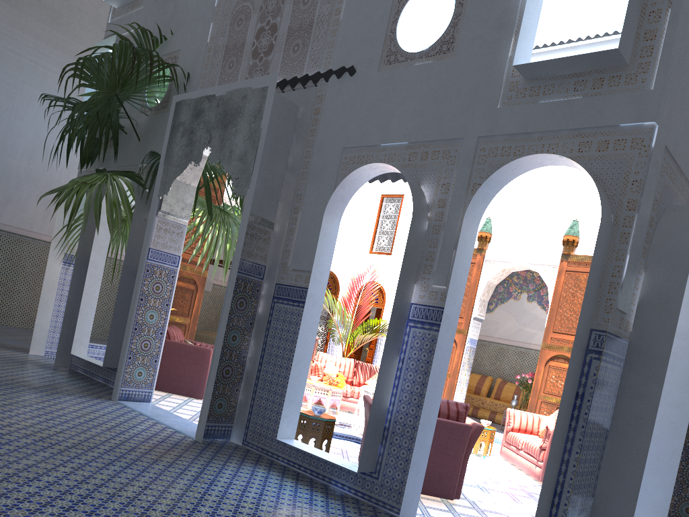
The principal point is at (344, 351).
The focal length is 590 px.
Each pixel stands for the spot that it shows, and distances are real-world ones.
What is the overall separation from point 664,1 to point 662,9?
0.03 m

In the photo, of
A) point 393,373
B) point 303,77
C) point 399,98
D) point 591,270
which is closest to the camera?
point 591,270

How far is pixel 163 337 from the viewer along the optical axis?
4729 millimetres

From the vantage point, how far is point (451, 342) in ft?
9.65

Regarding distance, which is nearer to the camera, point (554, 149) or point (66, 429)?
point (554, 149)

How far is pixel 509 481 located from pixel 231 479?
2.98m

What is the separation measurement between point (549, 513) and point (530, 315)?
7957 millimetres

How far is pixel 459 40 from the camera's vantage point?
3167mm

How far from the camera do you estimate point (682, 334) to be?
3143 millimetres

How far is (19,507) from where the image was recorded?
7.01 feet

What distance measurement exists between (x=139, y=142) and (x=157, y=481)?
3.76 m

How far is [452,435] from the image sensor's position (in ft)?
12.8

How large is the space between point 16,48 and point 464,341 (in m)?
7.30

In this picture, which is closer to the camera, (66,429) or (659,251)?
(659,251)

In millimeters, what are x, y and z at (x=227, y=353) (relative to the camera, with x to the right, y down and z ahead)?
(-770, 9, 3887)

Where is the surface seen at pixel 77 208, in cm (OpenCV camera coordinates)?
(-224, -120, 494)

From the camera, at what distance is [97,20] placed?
8707 mm

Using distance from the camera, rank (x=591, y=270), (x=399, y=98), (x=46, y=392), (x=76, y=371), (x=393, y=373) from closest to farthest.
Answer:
(x=591, y=270)
(x=393, y=373)
(x=399, y=98)
(x=46, y=392)
(x=76, y=371)

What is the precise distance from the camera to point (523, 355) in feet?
32.9

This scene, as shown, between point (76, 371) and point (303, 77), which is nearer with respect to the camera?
point (303, 77)

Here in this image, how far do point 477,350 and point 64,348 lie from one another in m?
7.08

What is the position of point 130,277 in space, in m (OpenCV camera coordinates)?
(-1.85, -0.64, 5.08)

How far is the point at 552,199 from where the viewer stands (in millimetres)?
7594
